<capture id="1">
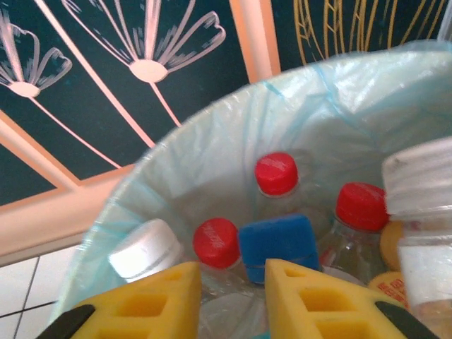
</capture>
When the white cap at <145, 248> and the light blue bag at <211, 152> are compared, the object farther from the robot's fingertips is the light blue bag.
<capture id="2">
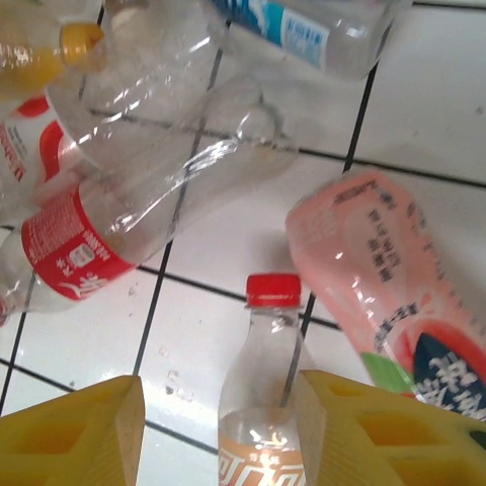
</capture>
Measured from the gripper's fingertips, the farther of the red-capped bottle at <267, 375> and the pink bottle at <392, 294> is the red-capped bottle.
